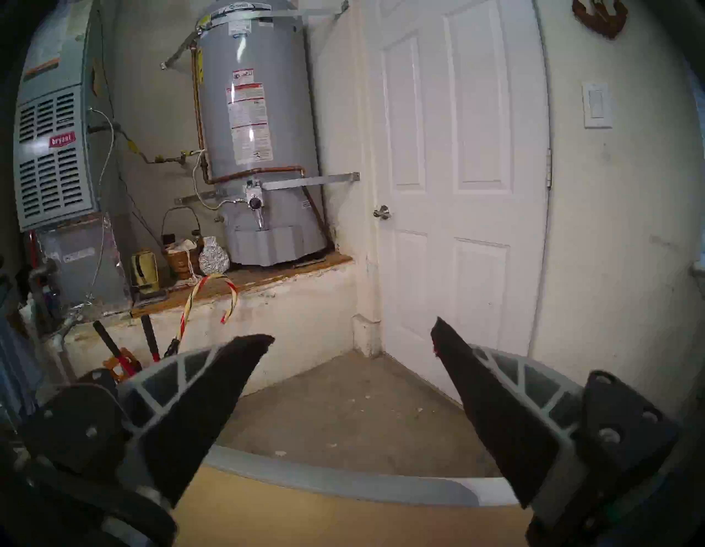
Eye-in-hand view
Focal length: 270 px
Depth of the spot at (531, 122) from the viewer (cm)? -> From the lens, the spot at (531, 122) is about 66.9 centimeters away.
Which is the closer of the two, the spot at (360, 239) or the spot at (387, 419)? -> In this photo, of the spot at (360, 239) and the spot at (387, 419), the one closer to the camera is the spot at (387, 419).
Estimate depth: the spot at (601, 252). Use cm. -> Relative to the camera, the spot at (601, 252) sits at a depth of 56.9 centimeters.
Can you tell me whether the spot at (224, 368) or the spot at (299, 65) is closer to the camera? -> Between the spot at (224, 368) and the spot at (299, 65), the one more in the foreground is the spot at (224, 368).
